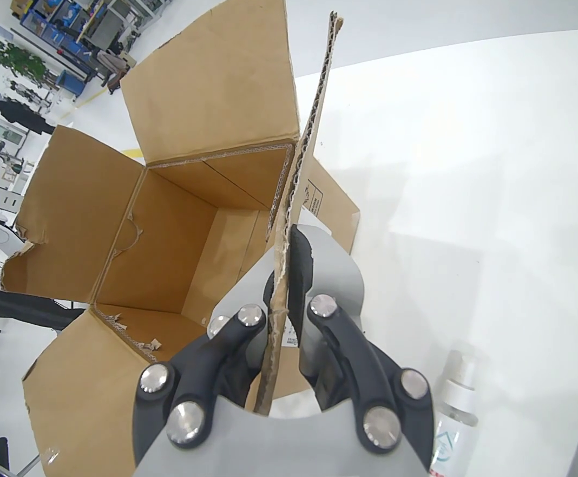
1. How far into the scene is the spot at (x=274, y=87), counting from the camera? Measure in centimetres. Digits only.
22.1
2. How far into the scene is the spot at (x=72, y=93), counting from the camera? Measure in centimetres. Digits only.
508.7
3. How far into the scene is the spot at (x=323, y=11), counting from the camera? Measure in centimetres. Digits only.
164.5
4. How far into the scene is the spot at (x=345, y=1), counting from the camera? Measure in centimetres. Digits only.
156.7
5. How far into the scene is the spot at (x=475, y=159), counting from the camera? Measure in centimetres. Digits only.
28.9
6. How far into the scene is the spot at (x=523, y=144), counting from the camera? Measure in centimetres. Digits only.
26.5
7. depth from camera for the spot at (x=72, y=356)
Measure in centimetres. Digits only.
28.6
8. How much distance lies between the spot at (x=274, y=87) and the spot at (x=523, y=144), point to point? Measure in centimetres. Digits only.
27.2
